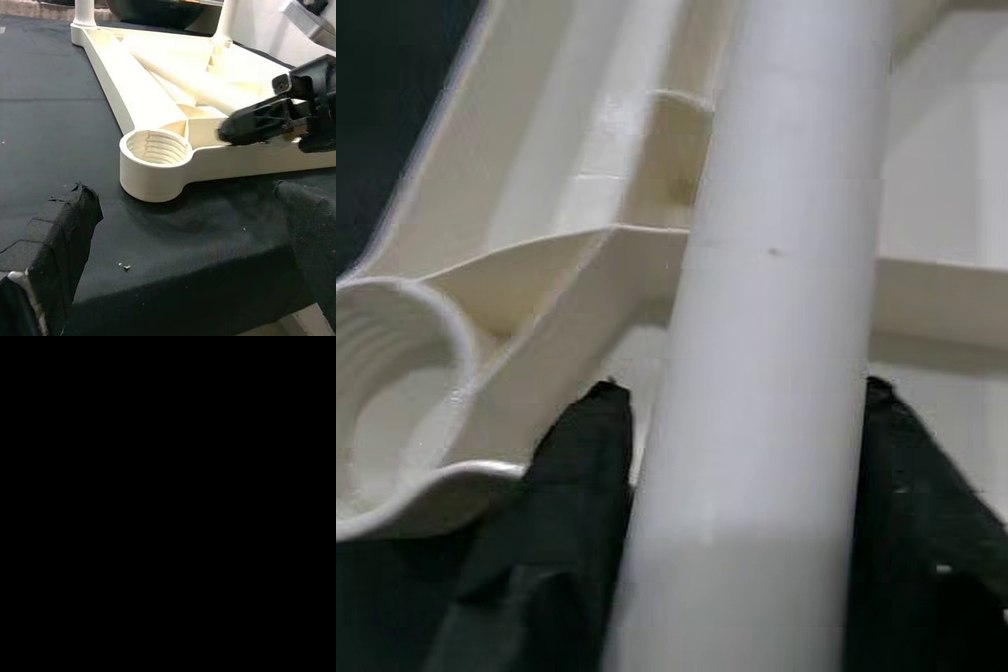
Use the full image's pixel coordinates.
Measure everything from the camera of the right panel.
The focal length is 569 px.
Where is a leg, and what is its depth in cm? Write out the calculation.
Location: (780, 280)
Opposite edges: (669, 329), (866, 346)
Size in the image = sqrt((866 - 669)^2 + (346 - 329)^2) = 198 px
Real size: about 2.8 cm
Distance = focal length * real size / size in the image = 569 * 2.8 / 198 = 8.0 cm
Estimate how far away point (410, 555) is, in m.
0.117
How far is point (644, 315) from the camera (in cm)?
13.1
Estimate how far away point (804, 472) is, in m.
0.069
